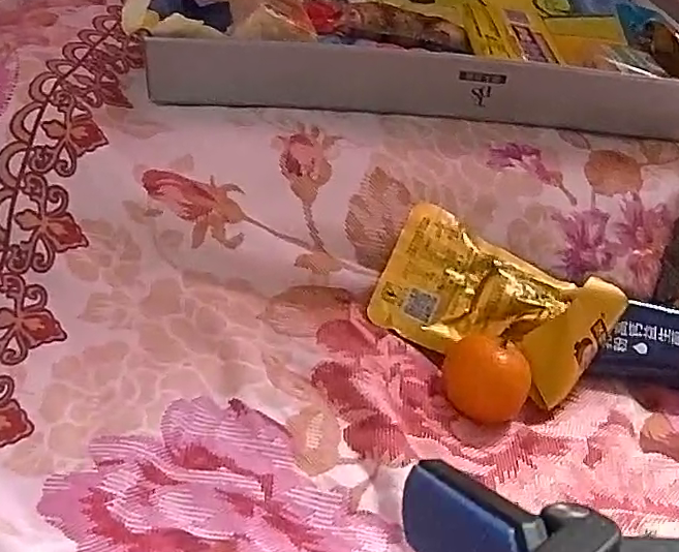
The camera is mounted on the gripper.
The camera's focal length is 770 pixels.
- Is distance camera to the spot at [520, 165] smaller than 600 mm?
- yes
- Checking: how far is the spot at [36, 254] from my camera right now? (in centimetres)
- The camera is separated from the spot at [36, 254] by 31.0 cm.
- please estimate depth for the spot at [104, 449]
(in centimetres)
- Measured from the camera, the spot at [104, 449] is 24.8 cm away.
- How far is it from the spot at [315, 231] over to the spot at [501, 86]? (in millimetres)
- The direct distance between the spot at [315, 231] and the spot at [501, 86] works out to 122 mm.
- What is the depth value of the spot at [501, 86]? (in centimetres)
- The distance from the camera to the spot at [501, 86] is 36.7 cm.
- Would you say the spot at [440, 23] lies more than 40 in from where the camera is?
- no
